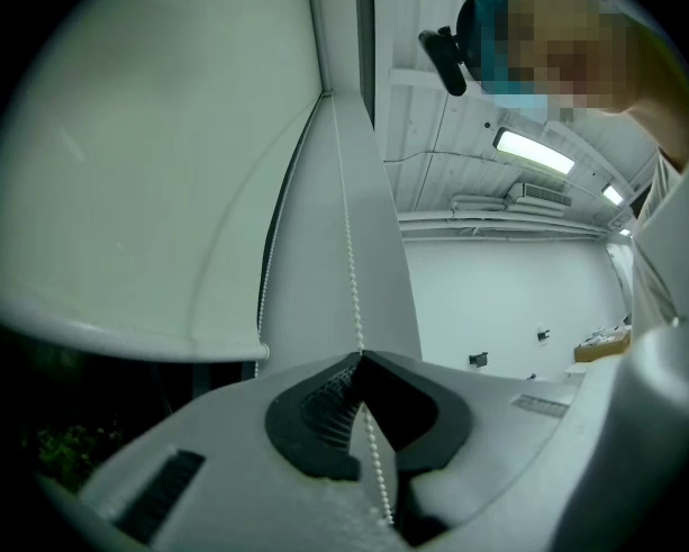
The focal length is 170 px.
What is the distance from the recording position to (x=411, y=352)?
0.654 ft

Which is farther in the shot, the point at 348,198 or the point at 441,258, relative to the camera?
the point at 441,258

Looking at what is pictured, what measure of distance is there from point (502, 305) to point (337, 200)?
221.6cm

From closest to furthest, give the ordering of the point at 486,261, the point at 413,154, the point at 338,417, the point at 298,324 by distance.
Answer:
1. the point at 338,417
2. the point at 298,324
3. the point at 413,154
4. the point at 486,261

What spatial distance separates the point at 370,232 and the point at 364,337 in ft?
0.55

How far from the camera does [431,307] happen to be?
63.24 inches

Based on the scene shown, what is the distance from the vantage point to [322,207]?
31.1cm

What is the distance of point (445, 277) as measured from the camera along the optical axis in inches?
67.13

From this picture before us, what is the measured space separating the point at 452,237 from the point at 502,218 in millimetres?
646

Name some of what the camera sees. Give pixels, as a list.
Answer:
- bead chain (348, 246)

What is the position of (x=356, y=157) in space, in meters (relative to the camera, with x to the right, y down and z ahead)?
(0.028, -0.292, 0.367)

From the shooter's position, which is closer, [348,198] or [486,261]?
[348,198]

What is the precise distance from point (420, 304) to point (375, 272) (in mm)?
1590

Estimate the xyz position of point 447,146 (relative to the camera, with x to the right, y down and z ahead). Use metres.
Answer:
(0.893, -1.141, 1.115)

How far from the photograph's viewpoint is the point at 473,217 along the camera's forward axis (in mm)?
1452

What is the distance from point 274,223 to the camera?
30.7cm

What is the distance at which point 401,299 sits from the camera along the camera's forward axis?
0.23 meters

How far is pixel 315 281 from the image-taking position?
254 millimetres
